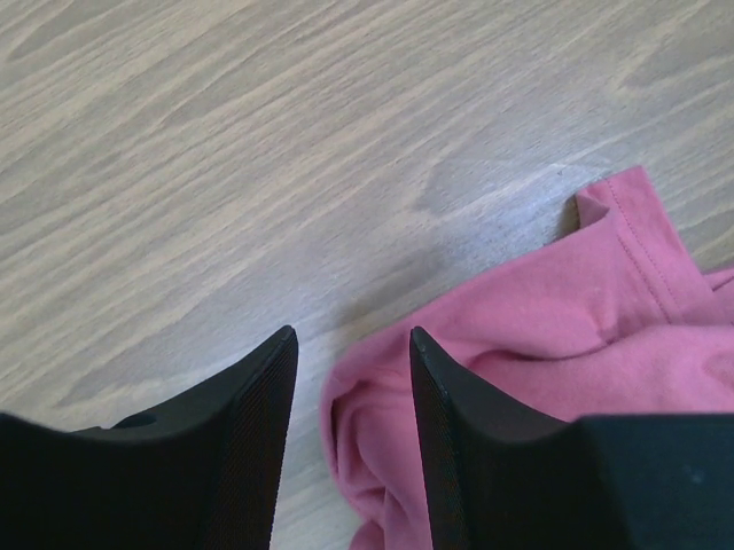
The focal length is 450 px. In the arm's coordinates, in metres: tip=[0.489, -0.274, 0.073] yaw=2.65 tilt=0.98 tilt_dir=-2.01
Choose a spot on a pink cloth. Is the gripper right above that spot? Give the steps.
Pink cloth: at (604, 321)
Going straight down, the gripper lands at: (364, 334)
Error right in the image ~ 0.092 m
Error up in the image ~ 0.005 m
Image right, in the arm's axes = (cos(yaw), sin(yaw)) = (cos(2.65), sin(2.65)) = (-0.882, 0.472)
Image up, in the arm's axes = (-sin(yaw), cos(yaw)) = (-0.472, -0.882)
Move = error right * image right + error up * image up = 0.092 * (-0.882, 0.472) + 0.005 * (-0.472, -0.882) = (-0.084, 0.039) m
Target = tip + move = (0.489, -0.274) + (-0.084, 0.039) = (0.405, -0.235) m
Distance to move = sqrt((-0.084)**2 + 0.039**2) = 0.093 m
Lined up (within 0.02 m)? 0.093 >= 0.02, so no
